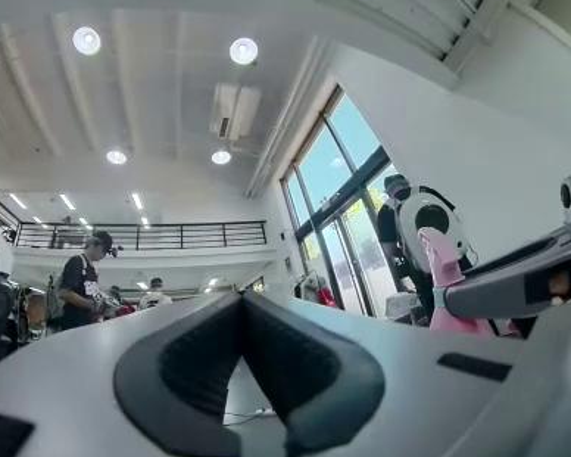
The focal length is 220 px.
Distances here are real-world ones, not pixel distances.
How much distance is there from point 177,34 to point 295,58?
2619mm

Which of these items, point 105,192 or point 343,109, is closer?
point 343,109

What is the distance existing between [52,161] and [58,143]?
0.585 meters

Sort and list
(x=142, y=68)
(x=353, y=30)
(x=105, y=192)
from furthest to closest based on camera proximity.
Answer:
(x=105, y=192)
(x=142, y=68)
(x=353, y=30)

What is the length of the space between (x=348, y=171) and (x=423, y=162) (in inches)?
66.13

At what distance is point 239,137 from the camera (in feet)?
17.833

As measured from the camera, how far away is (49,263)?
3.713 meters

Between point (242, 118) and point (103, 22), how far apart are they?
3.755 meters

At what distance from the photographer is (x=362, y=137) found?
3.604 meters

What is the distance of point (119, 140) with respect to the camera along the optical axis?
4912 millimetres

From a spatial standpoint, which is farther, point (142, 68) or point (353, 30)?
point (142, 68)

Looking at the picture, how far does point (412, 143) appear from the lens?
254.9cm

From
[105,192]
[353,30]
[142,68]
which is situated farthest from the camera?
[105,192]

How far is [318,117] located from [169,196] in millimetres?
4483

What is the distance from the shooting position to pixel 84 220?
4.985 meters

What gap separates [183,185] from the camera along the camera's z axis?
19.422ft

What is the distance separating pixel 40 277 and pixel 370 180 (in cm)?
849.0

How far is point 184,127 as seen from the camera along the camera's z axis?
5067 mm

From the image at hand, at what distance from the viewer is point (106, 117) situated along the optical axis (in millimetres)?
4127

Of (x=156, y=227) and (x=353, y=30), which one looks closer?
(x=353, y=30)

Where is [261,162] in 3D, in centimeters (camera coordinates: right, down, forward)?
(-63.1, -177.2, 579.9)

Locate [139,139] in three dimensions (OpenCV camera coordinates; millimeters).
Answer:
(-4115, -2448, 5023)

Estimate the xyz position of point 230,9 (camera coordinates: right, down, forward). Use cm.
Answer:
(-25.2, -121.3, 84.2)
